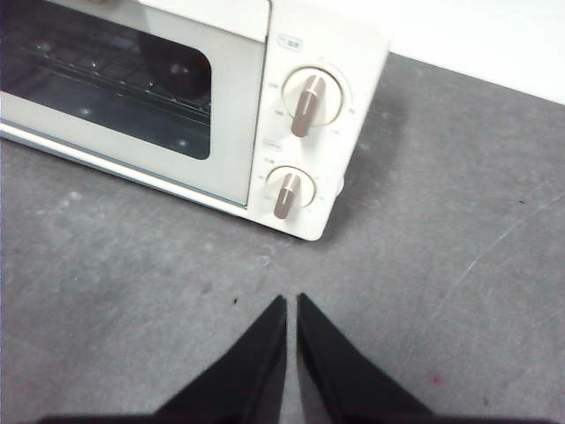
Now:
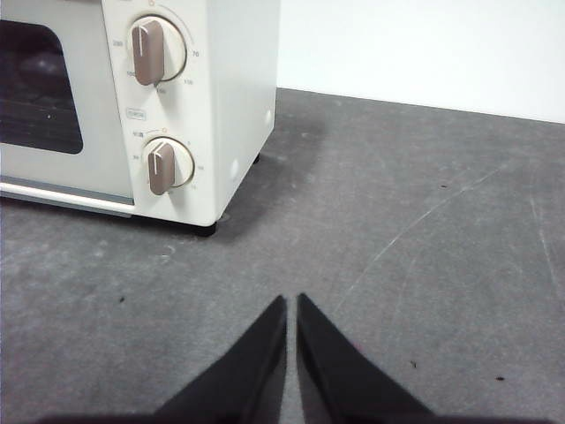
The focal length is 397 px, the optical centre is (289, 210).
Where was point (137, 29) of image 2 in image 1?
[307, 93]
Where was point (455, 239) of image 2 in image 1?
[528, 270]
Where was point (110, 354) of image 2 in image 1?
hidden
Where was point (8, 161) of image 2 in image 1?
[130, 150]
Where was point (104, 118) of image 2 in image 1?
[238, 140]
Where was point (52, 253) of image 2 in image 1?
[167, 241]
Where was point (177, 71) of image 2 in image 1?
[326, 121]
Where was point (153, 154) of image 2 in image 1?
[286, 189]
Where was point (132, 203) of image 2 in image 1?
[245, 208]
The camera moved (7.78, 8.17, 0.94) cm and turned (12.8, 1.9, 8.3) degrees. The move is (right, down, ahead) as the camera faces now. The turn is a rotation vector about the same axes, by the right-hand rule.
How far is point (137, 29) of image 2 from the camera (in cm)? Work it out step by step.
Match in image 1: (307, 93)
Lens distortion: small
Corrected for the turn = (307, 93) rotated by (-12.8, -1.9, -8.3) degrees = (283, 184)
Parallax in y = 184 − 29 = 155 px
Pixels from centre = 184 − 210 = -26 px
Depth = (focal length × move down − pixels from centre × move ahead) / parallax = (397 × 8.17 − (-26) × 0.94) / 155 = (3243.49 − (-24.44)) / 155 = 3267.93 / 155 = 21.1 cm
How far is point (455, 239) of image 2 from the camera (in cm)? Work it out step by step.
Match in image 1: (528, 270)
Lens distortion: small
Corrected for the turn = (528, 270) rotated by (-12.8, -1.9, -8.3) degrees = (535, 327)
Parallax in y = 327 − 239 = 88 px
Pixels from centre = 327 − 210 = 117 px
Depth = (focal length × move down − pixels from centre × move ahead) / parallax = (397 × 8.17 − 117 × 0.94) / 88 = (3243.49 − 109.98) / 88 = 3133.51 / 88 = 35.6 cm
